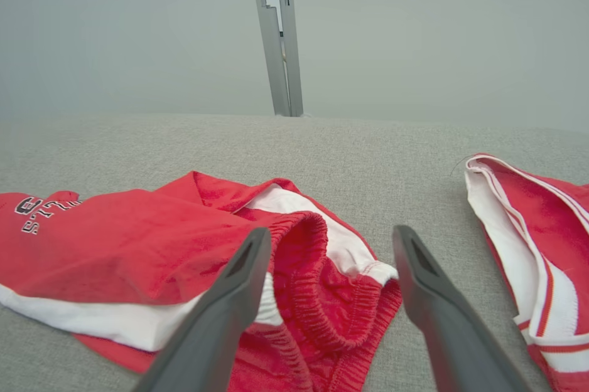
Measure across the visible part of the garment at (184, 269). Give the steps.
Physical size: about 15.0 cm
Opposite edges: (126, 366), (237, 183)
Size in the image = sqrt((237 - 126)^2 + (366 - 183)^2) = 214 px
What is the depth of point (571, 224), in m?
0.212
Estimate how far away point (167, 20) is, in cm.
67.0
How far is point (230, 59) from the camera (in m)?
0.701
